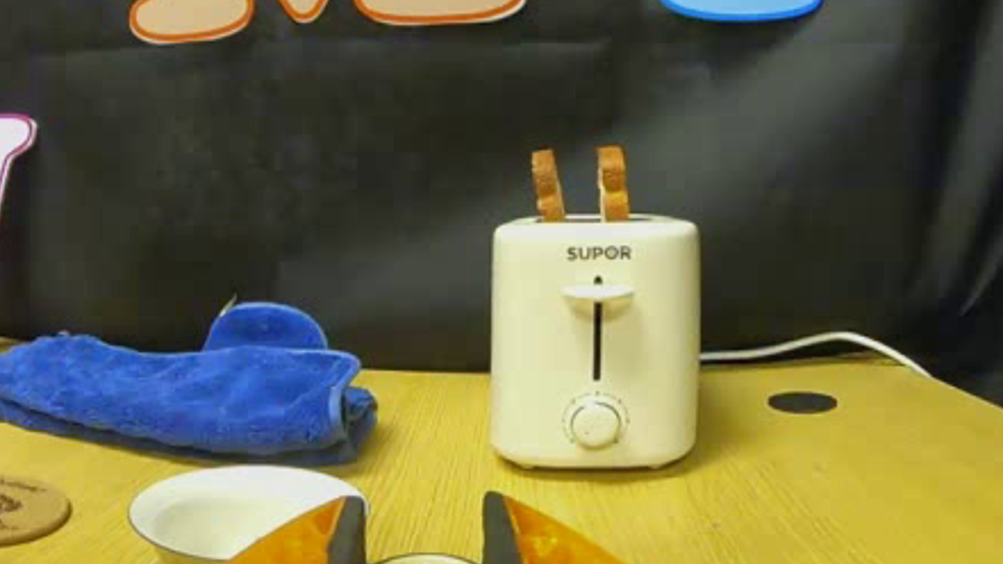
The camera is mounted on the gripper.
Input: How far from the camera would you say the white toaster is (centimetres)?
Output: 41.5
